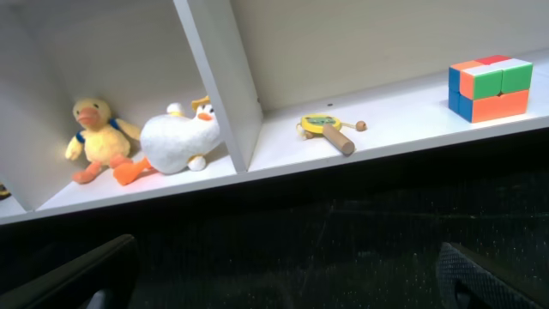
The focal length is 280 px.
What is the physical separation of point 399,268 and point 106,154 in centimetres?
42.5

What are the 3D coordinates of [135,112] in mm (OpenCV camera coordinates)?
(-224, -73, 458)

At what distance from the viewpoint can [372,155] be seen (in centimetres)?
29.9

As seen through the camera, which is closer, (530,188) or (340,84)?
(530,188)

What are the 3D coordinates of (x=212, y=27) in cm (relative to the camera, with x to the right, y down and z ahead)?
(-6.5, -13.9, 30.1)

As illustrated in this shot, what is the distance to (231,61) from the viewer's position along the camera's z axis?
350mm

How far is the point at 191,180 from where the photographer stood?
338mm

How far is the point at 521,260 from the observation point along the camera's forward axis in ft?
0.799

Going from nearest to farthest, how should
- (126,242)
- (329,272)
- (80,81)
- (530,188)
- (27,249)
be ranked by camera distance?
(126,242) → (329,272) → (530,188) → (80,81) → (27,249)

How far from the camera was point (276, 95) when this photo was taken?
485mm

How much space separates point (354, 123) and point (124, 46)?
1.141 ft

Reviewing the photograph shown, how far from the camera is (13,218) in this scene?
0.396 m

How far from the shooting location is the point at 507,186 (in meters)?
0.318

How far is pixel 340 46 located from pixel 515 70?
236 millimetres

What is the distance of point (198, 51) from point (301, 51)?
0.226 metres

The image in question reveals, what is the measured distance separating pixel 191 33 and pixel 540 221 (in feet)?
1.235

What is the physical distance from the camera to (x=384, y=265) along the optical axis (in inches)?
10.76

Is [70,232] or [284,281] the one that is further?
[70,232]

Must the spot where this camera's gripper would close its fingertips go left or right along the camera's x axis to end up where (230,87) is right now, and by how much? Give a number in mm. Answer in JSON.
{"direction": "left", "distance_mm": 50}

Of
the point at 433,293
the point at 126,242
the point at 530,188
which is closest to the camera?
the point at 126,242

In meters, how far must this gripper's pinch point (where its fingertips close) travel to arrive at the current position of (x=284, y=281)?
0.213

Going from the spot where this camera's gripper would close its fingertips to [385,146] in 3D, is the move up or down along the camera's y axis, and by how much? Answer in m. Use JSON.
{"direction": "up", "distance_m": 0.046}

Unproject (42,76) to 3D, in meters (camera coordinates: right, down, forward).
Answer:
(-0.348, -0.121, 0.421)

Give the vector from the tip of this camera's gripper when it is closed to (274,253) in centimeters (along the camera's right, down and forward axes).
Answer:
(0.1, 7.7, 22.7)

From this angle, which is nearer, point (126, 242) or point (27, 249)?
point (126, 242)

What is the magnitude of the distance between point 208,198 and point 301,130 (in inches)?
7.76

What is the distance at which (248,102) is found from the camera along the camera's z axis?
1.314ft
